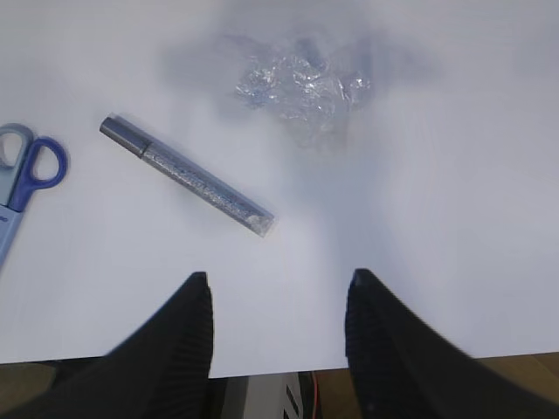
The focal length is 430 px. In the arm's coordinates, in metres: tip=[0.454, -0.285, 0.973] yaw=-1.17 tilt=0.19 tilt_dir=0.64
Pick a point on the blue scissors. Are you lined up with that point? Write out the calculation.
Blue scissors: pixel (18, 181)
Going straight down, the gripper lands at: (283, 166)
Gap right in the picture ≈ -0.181 m
Gap up in the picture ≈ -0.010 m
Picture right, in the arm's axes = (cos(yaw), sin(yaw)) = (cos(-1.17), sin(-1.17)) = (0.390, -0.921)
Picture up, in the arm's axes = (-sin(yaw), cos(yaw)) = (0.921, 0.390)
Move = gap right · picture right + gap up · picture up = -0.181 · (0.390, -0.921) + (-0.010) · (0.921, 0.390) = (-0.080, 0.163) m
Goal = tip + move = (0.454, -0.285) + (-0.080, 0.163) = (0.374, -0.122) m
Length of the move = √((-0.080)² + 0.163²) = 0.182 m
Lined up (within 0.02 m)? 0.182 ≥ 0.02, so no
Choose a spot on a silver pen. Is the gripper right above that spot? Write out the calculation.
Silver pen: pixel (160, 156)
Going straight down, the gripper lands at: (283, 166)
Gap right in the picture ≈ -0.082 m
Gap up in the picture ≈ 0.008 m
Picture right, in the arm's axes = (cos(yaw), sin(yaw)) = (cos(-1.17), sin(-1.17)) = (0.390, -0.921)
Picture up, in the arm's axes = (-sin(yaw), cos(yaw)) = (0.921, 0.390)
Move = gap right · picture right + gap up · picture up = -0.082 · (0.390, -0.921) + 0.008 · (0.921, 0.390) = (-0.025, 0.079) m
Goal = tip + move = (0.454, -0.285) + (-0.025, 0.079) = (0.429, -0.206) m
Length of the move = √((-0.025)² + 0.079²) = 0.083 m
Lined up (within 0.02 m)? 0.083 ≥ 0.02, so no
